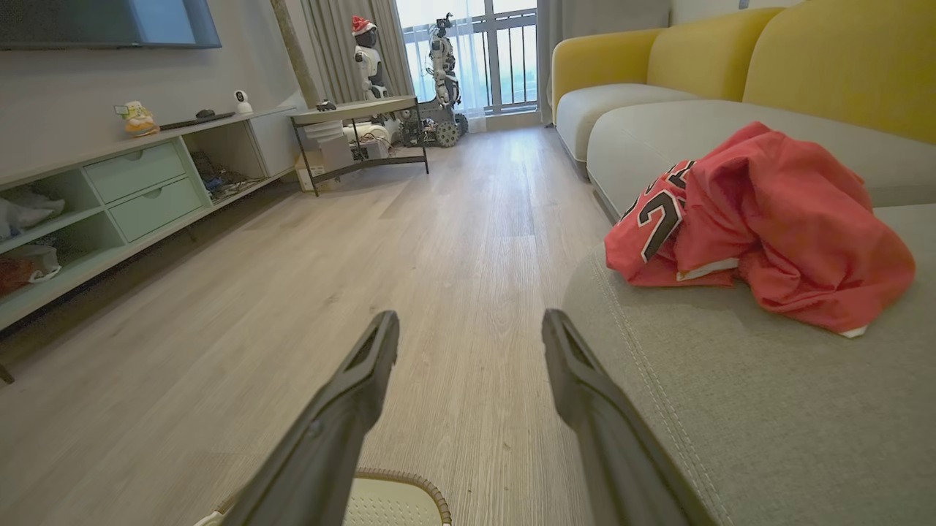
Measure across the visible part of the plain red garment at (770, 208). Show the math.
True size ≈ 12.5 cm
Opposite edges: (751, 290), (788, 136)
Size in pixels = √((788 − 751)² + (290 − 136)²) = 158 px
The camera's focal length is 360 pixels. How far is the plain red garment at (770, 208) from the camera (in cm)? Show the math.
Distance from the camera = focal length × true size ÷ size in pixels = 360 × 12.5 ÷ 158 = 28.5 cm
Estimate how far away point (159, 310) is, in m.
1.243
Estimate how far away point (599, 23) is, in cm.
298.2
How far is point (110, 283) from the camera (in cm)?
152.2
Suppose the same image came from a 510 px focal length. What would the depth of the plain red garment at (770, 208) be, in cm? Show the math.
Distance from the camera = focal length × true size ÷ size in pixels = 510 × 12.5 ÷ 158 = 40.3 cm
